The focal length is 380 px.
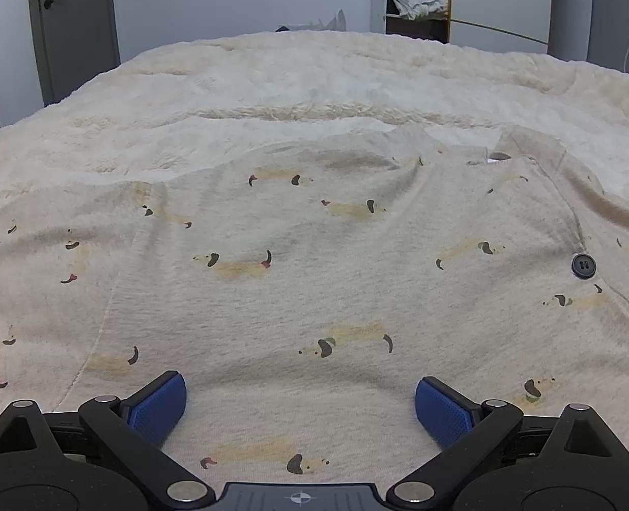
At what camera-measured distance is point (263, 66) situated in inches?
25.22

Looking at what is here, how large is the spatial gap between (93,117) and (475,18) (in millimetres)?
1927

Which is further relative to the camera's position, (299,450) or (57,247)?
(57,247)

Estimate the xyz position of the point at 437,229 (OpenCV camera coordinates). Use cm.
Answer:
(7.0, -1.5, 20.5)

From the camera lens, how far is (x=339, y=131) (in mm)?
358

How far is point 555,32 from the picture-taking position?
1662 mm

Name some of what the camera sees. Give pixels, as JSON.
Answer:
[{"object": "bed", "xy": [365, 77]}]

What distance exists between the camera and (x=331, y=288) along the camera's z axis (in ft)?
0.556

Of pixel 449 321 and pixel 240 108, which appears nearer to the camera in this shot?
pixel 449 321

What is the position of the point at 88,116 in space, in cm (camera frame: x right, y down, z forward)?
(-30.2, -19.0, 41.7)

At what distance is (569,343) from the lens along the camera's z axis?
0.446 feet

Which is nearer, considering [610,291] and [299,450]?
[299,450]

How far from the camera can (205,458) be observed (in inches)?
4.00

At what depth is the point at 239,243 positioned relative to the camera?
0.195m

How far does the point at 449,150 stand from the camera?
0.993ft

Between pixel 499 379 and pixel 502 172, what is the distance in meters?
0.176

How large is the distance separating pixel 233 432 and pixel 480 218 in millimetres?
179

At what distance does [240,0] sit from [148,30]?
67.2 centimetres
